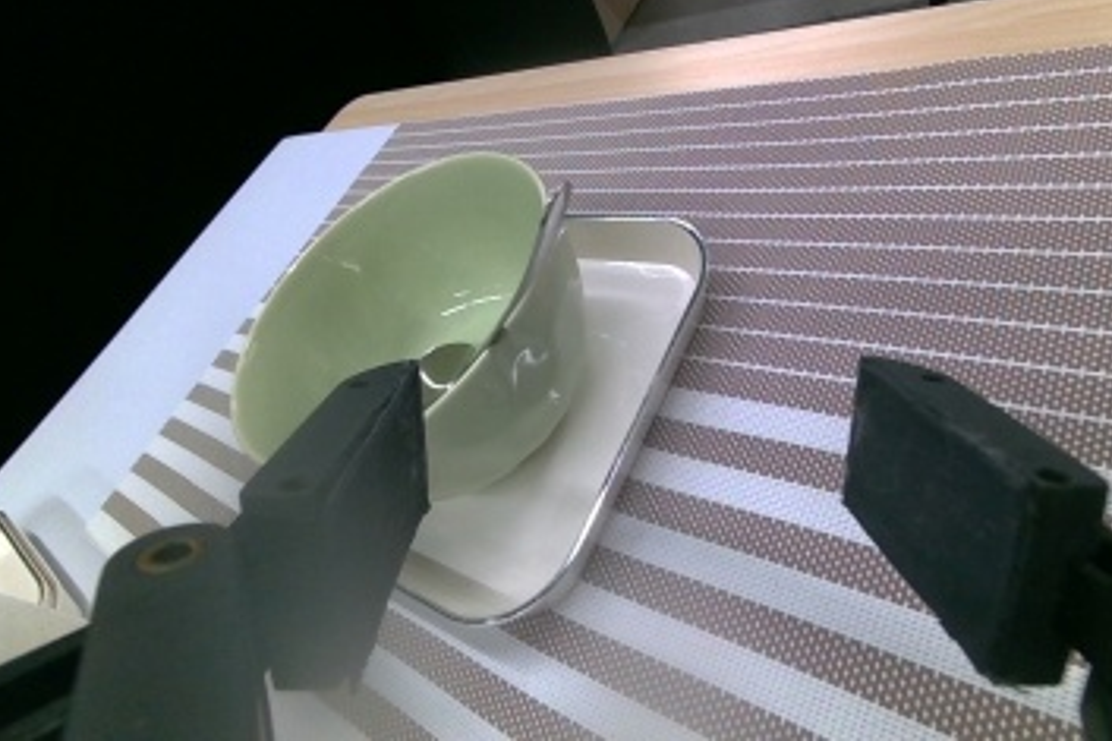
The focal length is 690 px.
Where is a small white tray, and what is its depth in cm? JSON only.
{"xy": [502, 543], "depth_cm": 21.7}
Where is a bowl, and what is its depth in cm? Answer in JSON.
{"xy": [401, 285], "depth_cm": 26.6}
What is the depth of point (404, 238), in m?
0.26
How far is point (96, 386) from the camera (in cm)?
44.1
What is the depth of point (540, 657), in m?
0.19
